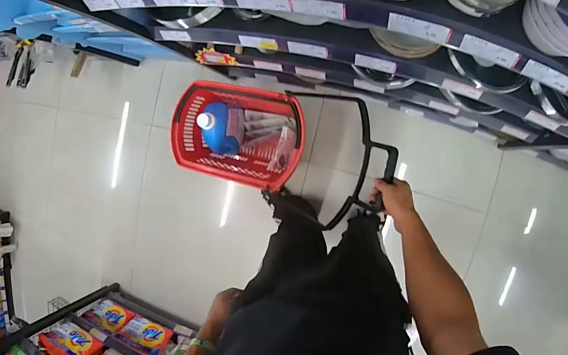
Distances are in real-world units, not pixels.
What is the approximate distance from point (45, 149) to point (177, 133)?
4.813 ft

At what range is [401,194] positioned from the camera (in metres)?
0.61

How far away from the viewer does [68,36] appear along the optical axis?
1.05 metres

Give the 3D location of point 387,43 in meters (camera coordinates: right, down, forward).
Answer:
(0.206, -0.269, 0.626)

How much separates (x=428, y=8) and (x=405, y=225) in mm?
363

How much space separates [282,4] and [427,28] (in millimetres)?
224

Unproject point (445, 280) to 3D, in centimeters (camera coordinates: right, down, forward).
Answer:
(23.4, 14.2, 43.6)

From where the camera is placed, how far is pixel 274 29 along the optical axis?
0.75 m

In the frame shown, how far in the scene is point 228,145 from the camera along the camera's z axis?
1.34m

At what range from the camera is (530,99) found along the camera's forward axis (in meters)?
0.62

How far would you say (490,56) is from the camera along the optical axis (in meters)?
0.43

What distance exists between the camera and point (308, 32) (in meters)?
0.71

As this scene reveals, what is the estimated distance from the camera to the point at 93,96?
1.74m

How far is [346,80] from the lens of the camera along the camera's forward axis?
104.1 cm

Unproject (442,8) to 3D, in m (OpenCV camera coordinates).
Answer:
(0.225, -0.244, 0.407)
